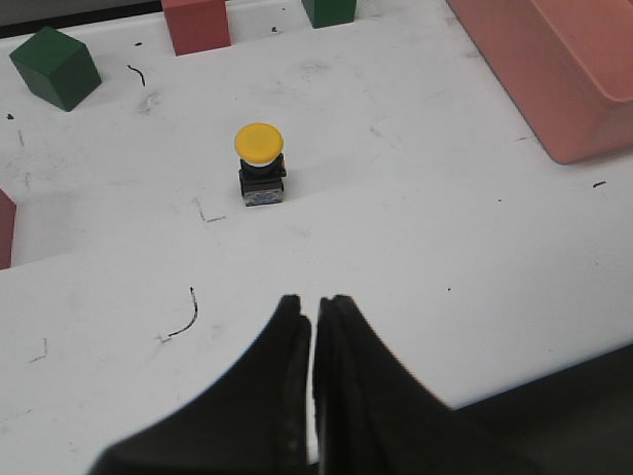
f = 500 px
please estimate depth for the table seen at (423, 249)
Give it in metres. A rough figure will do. 0.44 m.
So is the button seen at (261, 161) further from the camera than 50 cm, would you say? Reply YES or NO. NO.
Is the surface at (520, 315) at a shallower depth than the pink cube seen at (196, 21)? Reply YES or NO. YES.
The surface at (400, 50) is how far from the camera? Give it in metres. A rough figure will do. 0.54 m.
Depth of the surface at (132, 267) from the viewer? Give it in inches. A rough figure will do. 16 in.
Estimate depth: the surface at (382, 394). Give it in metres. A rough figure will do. 0.07 m.
